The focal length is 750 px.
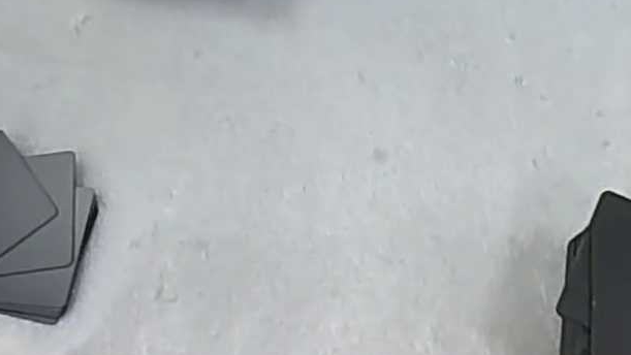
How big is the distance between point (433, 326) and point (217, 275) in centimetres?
9.3

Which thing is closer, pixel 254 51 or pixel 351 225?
pixel 351 225

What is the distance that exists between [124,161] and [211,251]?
0.059m

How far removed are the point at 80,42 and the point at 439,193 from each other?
0.621ft

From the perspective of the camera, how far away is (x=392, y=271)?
0.316m

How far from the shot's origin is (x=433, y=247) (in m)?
0.318

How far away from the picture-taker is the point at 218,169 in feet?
1.115

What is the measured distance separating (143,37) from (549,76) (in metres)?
0.196

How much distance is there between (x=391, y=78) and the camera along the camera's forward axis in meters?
0.348

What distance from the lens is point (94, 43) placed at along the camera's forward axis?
370mm

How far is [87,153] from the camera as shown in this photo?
1.138 feet

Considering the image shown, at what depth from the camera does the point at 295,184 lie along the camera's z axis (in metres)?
0.337

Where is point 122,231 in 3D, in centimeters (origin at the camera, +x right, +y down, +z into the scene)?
(-8.3, 2.3, 33.1)

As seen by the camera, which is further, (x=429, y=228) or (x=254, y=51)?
(x=254, y=51)

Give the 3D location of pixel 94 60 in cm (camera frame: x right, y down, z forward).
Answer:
(-10.6, -5.7, 36.8)

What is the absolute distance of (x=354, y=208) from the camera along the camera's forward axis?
330 mm

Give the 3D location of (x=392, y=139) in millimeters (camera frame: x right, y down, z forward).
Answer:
(36, -17, 338)

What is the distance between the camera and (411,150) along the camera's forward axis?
1.098 ft

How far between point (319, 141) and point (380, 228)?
0.164ft

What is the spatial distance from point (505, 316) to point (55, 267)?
0.190 meters
